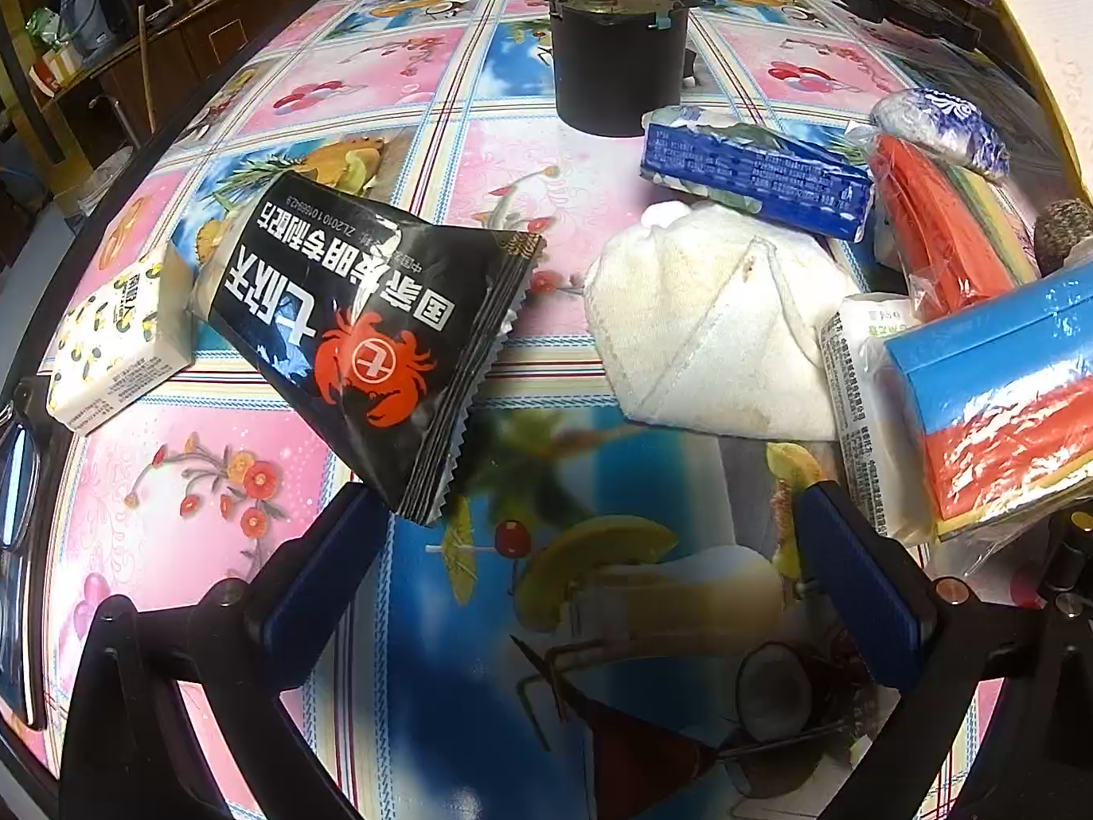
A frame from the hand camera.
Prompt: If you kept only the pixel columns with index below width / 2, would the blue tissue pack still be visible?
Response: no

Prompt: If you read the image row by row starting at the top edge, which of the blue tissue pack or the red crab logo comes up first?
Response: the blue tissue pack

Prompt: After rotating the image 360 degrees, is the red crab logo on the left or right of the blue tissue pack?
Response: left

